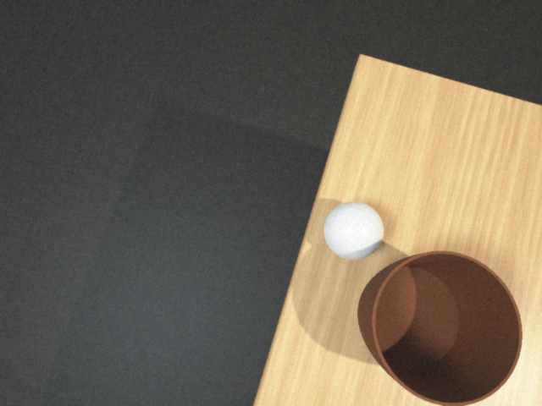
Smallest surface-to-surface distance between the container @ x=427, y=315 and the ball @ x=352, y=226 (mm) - 17 millimetres
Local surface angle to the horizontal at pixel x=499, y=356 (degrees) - 88°
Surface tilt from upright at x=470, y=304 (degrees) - 7°
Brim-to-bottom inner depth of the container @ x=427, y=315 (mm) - 86 millimetres
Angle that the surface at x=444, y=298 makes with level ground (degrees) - 0°
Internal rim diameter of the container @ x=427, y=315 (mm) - 112 millimetres
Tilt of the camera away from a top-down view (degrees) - 11°
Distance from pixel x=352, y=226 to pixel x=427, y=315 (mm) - 126 millimetres
